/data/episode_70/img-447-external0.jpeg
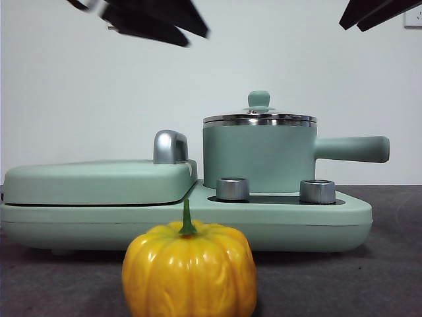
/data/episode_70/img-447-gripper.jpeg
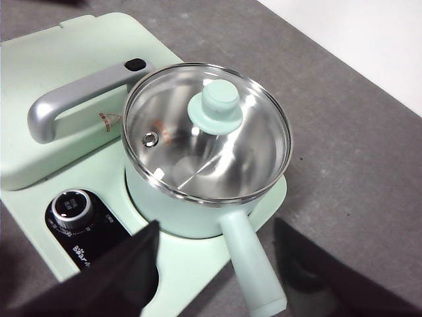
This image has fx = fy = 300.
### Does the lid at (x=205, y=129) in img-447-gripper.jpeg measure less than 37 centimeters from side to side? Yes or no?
Yes

